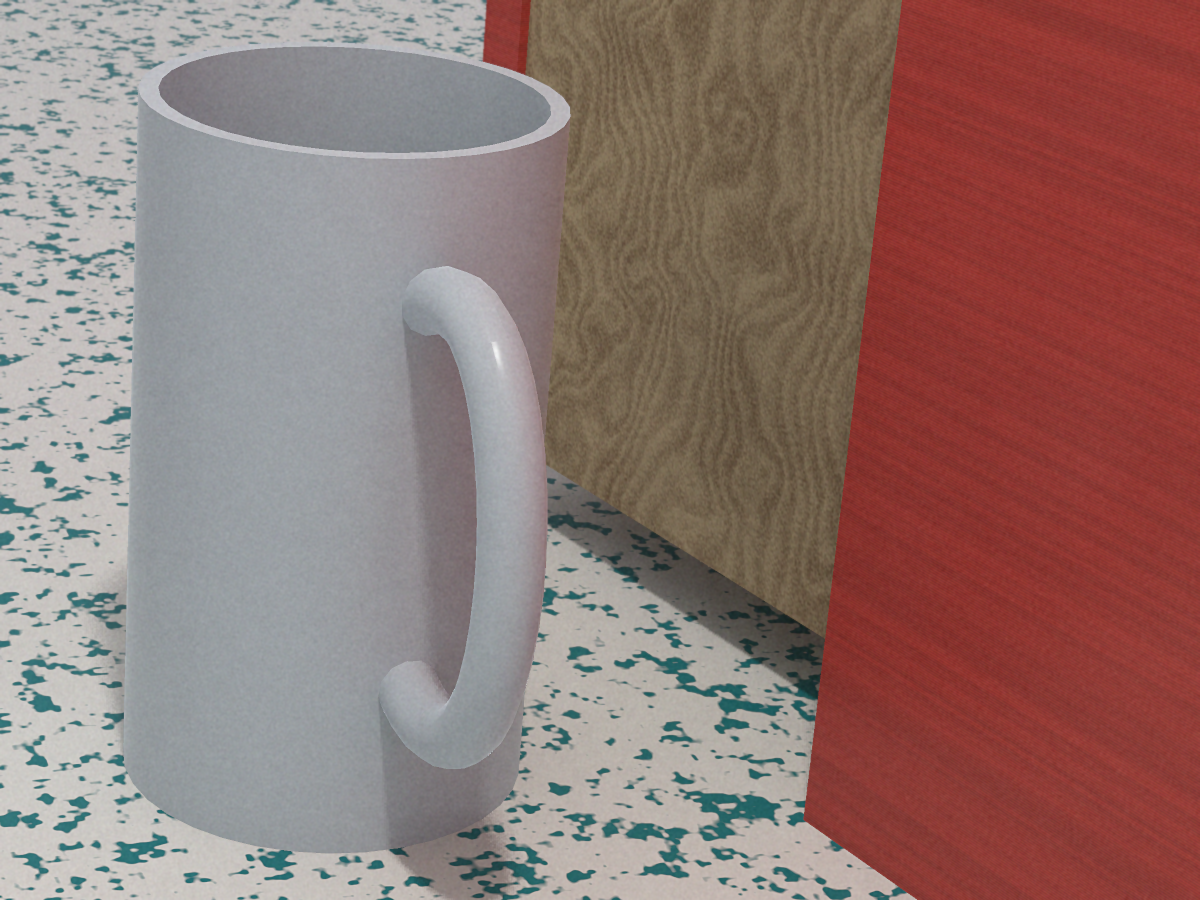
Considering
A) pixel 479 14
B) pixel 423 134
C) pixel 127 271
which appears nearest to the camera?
pixel 423 134

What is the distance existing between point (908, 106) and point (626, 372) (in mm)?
127

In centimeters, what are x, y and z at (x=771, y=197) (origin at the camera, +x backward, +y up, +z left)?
(-50.8, 4.4, -3.0)

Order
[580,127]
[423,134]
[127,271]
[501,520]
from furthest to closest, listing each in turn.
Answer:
[127,271] > [580,127] > [423,134] > [501,520]

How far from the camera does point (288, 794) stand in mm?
459

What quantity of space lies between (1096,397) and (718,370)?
0.12m

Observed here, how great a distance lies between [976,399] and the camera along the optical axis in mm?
435

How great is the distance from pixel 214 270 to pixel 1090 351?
0.13 metres

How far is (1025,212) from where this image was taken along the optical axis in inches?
16.54

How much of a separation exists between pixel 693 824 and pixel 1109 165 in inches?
5.40

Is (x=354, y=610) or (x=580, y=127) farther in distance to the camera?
(x=580, y=127)

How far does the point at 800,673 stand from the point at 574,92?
116 millimetres

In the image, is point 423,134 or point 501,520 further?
point 423,134

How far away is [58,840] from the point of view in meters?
0.46

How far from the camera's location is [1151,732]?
1.363 ft

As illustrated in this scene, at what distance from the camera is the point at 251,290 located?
1.412 feet

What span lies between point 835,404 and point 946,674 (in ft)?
0.22

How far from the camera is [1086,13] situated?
0.40 meters

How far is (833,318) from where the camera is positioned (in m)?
0.50

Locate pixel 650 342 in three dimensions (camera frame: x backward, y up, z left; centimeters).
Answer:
(-54.4, 2.0, -0.9)

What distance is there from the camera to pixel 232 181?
426 mm

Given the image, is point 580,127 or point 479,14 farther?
point 479,14

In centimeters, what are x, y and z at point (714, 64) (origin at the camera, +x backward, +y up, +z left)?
(-51.5, 6.7, -2.0)
